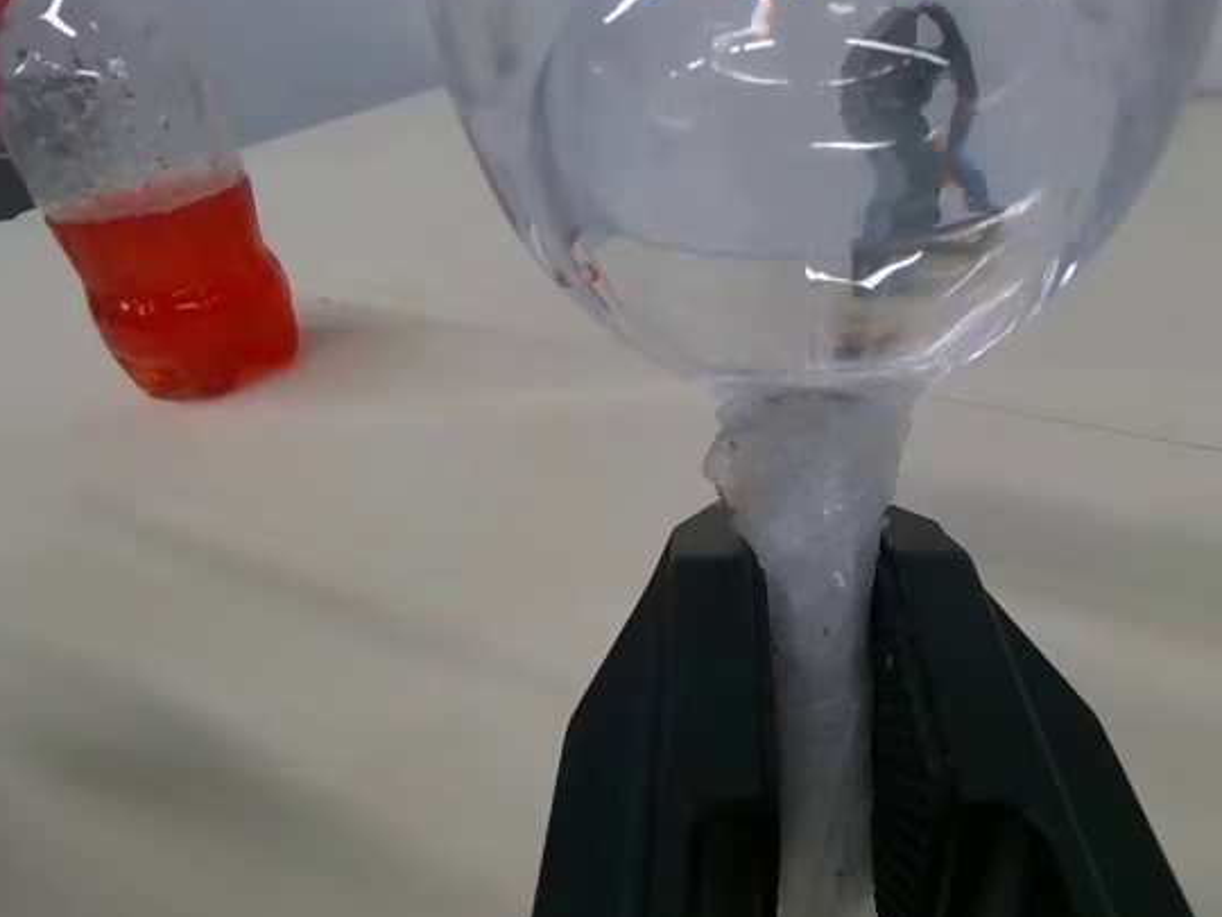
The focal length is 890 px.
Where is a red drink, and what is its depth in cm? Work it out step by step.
Position in the image: (188, 295)
Edges: (144, 190), (221, 393)
Size in pixels = √((221 - 144)² + (393 - 190)²) = 217 px
Real size ≈ 7.1 cm
Depth = focal length × real size / size in pixels = 890 × 7.1 / 217 = 29.1 cm
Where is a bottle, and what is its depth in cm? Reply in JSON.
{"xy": [118, 136], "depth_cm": 27.3}
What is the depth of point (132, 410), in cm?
31.3
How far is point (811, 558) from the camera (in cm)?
7.7
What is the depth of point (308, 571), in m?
0.218
